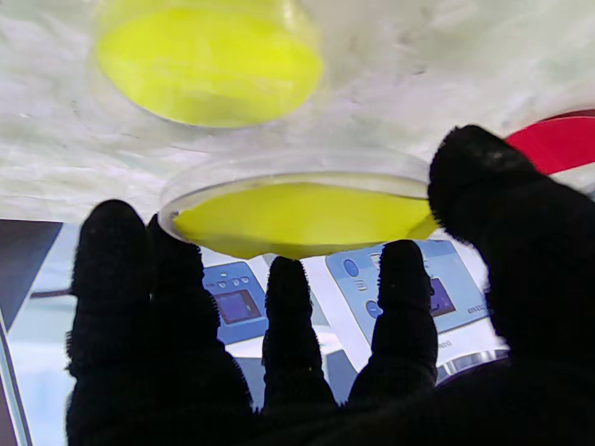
Q: Work out how far the point at <212, 44> is from the camera's viewpoint. No need to be exact. Say it as you would aloud.
A: Five inches
Q: At what distance from the camera does the point at <48, 306> appear? No need to be exact. Say it as you would aloud.
A: Thirteen inches
Q: What is the Euclidean distance between the point at <212, 44> and the point at <2, 187>? No need to be exact. Say it as you would aloud.
A: Eight inches
Q: Range to the point at <2, 187>? No need to be exact. Say it as you would aloud.
A: Nine inches
Q: How far is the point at <33, 148> from where the picture was taken? No need to be exact. Say it as you would aloud.
A: Seven inches
Q: Which is further into the scene, the point at <221, 150> or the point at <551, 46>?
A: The point at <221, 150>
